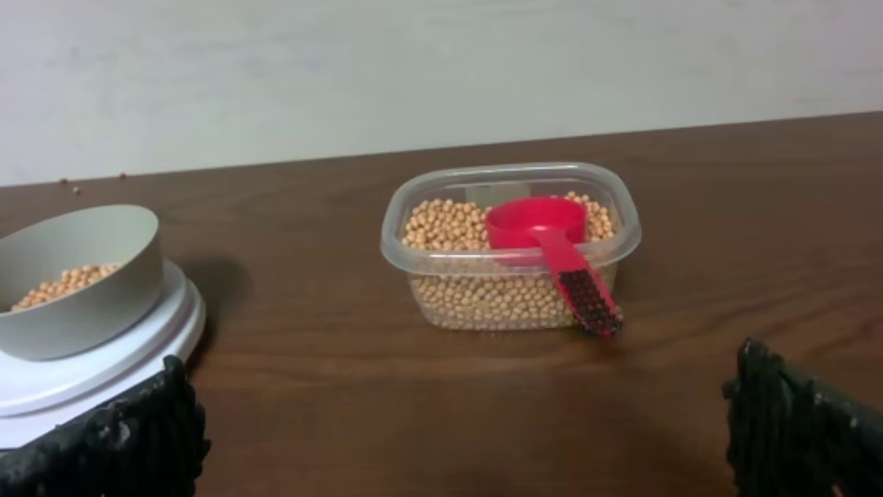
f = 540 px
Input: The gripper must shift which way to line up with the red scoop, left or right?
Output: right
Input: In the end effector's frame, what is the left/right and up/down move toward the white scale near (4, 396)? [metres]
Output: left: 0.253 metres, down: 0.144 metres
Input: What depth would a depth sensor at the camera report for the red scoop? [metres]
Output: about 0.354 metres
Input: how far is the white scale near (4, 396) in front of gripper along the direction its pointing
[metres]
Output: about 0.157 metres
